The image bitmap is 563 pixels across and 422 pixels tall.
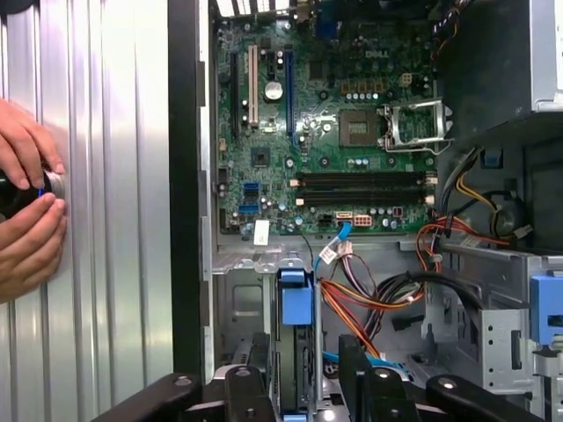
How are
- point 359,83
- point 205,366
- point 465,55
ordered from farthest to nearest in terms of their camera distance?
point 359,83, point 465,55, point 205,366

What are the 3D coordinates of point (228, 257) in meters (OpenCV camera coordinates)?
(-0.051, 0.040, 0.336)

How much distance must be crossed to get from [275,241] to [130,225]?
0.17 metres

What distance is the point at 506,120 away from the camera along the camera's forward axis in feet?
0.91

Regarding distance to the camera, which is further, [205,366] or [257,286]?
[257,286]

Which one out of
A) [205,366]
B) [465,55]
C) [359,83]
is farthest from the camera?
[359,83]

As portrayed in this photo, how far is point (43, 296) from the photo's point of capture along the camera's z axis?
1.346 feet

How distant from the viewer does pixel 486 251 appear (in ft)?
0.94

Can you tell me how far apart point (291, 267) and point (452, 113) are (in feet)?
0.83

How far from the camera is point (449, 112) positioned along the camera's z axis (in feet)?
1.19

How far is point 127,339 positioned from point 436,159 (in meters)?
0.42

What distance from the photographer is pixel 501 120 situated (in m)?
0.28

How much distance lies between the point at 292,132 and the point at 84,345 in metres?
0.35

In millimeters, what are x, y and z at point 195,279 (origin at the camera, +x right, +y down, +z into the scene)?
(-58, 43, 235)

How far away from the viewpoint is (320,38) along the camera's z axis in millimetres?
390

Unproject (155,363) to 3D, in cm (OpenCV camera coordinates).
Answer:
(-15.0, 17.6, 41.0)

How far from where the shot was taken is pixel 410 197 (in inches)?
15.12

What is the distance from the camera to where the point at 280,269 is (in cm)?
25.4

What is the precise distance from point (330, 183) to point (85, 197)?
0.29 m

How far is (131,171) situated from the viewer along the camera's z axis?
16.15 inches

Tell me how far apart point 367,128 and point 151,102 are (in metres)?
0.25

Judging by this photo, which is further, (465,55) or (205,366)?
(465,55)
